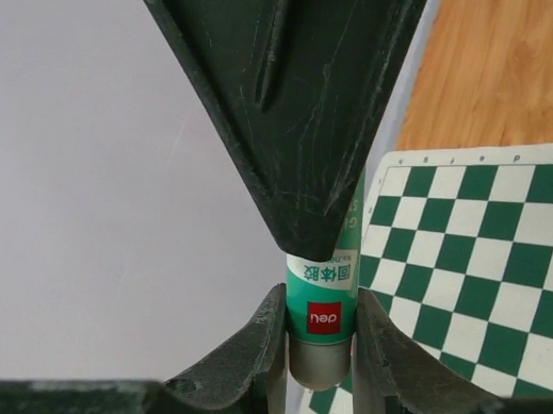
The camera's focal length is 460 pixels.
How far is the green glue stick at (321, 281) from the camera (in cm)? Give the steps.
Actual size ~ 1.8 cm
Edge pixels: (286, 279), (357, 284)
Size in the image = sqrt((357 - 286)**2 + (284 - 279)**2) = 71 px
Distance from the camera = focal length * actual size / size in the image = 460 * 1.8 / 71 = 11.7 cm
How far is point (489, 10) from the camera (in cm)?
52.2
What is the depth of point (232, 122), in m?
0.095
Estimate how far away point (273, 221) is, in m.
0.102
